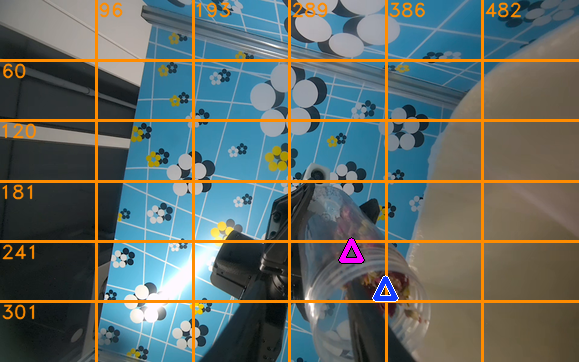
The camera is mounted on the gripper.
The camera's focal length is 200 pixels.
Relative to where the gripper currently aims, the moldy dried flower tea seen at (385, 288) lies 3.9cm to the right and 0.1cm up.
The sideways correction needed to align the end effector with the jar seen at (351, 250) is 2.6cm to the right.
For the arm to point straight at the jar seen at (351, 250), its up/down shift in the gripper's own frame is 0.6cm up.
